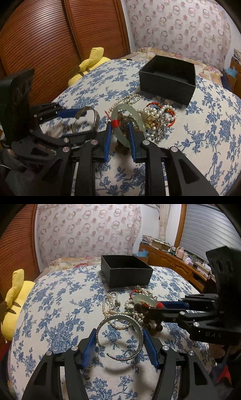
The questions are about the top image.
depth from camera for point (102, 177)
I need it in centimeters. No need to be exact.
Approximately 11 cm.

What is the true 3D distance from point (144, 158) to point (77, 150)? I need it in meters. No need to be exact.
Approximately 0.06 m.

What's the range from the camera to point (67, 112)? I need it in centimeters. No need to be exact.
Approximately 16 cm.

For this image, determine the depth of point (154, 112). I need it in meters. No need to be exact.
Approximately 0.16 m.

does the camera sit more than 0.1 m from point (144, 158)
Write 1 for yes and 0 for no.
0

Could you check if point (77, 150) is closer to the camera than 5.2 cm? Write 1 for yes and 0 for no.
0

